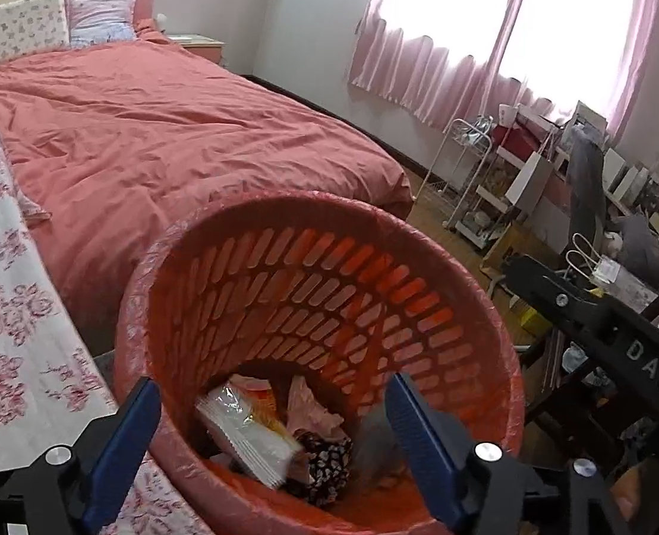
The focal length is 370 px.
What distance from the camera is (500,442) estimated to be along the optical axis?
7.76 inches

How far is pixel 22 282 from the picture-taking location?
0.149 meters

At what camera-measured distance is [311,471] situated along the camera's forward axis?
0.316 meters

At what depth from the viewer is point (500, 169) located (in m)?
1.762

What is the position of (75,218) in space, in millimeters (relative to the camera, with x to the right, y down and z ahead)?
(-423, -89, 507)

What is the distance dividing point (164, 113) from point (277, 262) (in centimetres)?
87.7

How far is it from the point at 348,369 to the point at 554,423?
0.974 meters

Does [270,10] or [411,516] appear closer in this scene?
[411,516]

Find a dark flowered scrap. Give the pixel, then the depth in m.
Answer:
[326, 464], 0.322 m

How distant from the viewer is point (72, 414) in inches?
4.57

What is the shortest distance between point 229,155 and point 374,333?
2.023 feet

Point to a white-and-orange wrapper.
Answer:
(246, 428)

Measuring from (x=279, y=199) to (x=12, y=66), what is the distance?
6.032 feet

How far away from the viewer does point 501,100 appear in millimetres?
1795

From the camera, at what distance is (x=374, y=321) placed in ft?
1.206

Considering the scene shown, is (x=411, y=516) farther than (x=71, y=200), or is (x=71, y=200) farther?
(x=71, y=200)

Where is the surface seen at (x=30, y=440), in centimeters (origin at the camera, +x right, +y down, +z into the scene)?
(-11.9, 7.0, 9.9)

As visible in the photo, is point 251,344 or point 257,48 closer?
point 251,344

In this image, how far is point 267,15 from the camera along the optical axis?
2528mm

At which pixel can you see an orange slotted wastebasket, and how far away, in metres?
[317, 279], 0.361 metres
